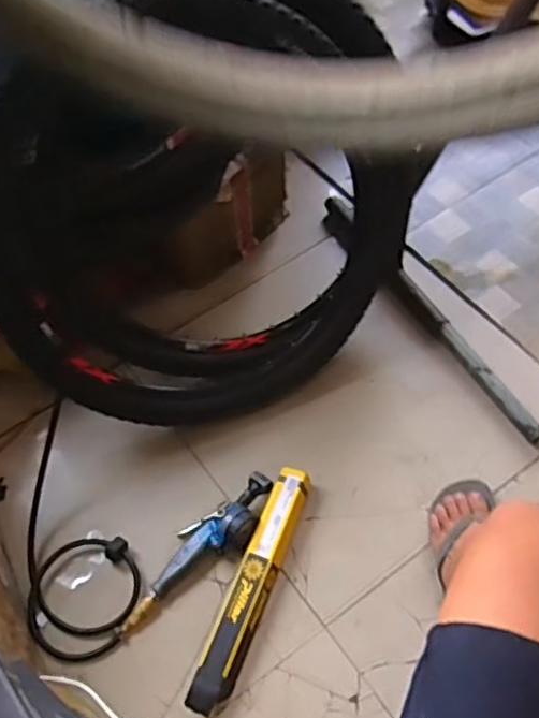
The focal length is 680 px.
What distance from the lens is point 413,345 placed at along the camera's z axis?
1.234m

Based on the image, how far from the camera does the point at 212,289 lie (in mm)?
1398

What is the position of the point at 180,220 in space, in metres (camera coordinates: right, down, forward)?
(-0.156, -0.244, 1.207)

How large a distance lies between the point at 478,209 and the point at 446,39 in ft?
1.738

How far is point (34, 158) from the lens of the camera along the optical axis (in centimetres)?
97.0

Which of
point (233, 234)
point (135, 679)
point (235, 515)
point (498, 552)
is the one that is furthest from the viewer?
point (233, 234)

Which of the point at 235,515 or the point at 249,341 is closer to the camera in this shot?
the point at 235,515

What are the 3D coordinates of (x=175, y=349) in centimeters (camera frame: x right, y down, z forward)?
(-16.2, -1.6, 117.1)

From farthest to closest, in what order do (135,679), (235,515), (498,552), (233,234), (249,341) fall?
(233,234), (249,341), (235,515), (135,679), (498,552)

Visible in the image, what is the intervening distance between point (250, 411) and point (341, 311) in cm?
23.9

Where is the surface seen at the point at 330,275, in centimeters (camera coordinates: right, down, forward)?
(10.8, -14.9, 122.6)

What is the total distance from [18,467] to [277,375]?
1.560 feet

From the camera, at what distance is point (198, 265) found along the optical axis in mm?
1337

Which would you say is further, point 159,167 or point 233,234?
point 233,234

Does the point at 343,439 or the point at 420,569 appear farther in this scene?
the point at 343,439

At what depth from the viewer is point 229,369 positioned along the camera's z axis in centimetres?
117.7

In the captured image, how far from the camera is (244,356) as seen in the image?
1.186 metres

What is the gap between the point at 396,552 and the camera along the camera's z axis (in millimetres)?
1063

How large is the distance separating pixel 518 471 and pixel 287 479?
383 millimetres

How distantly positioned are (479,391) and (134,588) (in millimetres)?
671

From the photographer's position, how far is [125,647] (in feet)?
3.274

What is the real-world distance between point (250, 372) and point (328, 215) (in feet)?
1.413

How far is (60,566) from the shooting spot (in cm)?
105.3
